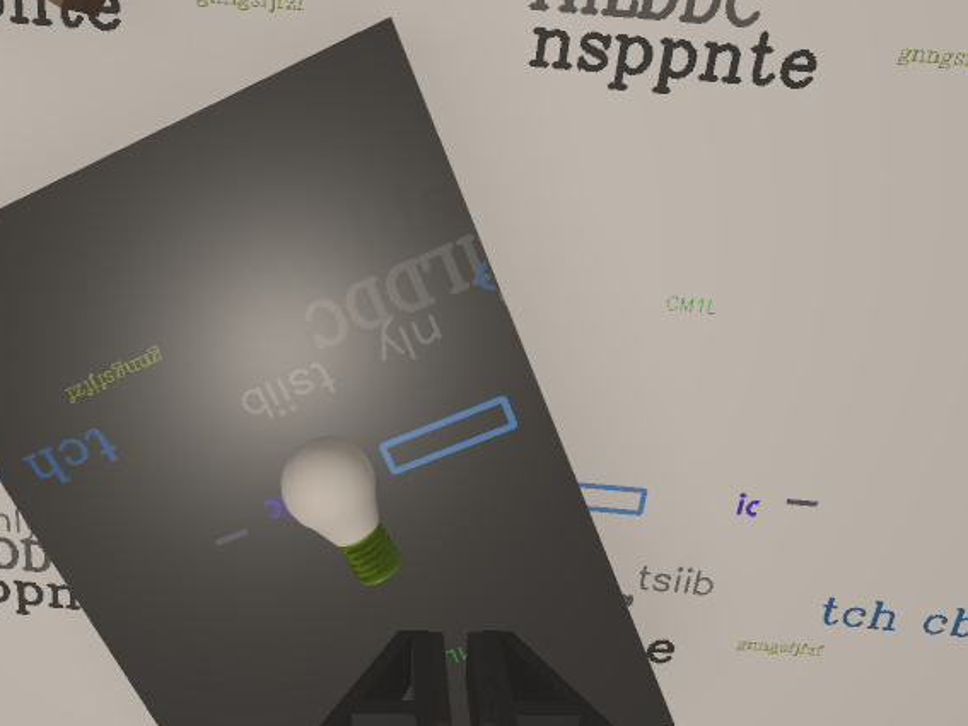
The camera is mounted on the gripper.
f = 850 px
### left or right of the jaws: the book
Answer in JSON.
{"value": "left"}

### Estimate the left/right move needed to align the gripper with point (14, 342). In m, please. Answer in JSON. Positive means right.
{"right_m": -0.111}

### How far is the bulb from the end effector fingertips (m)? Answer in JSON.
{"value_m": 0.108}

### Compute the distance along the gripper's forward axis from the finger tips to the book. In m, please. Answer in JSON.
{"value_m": 0.127}

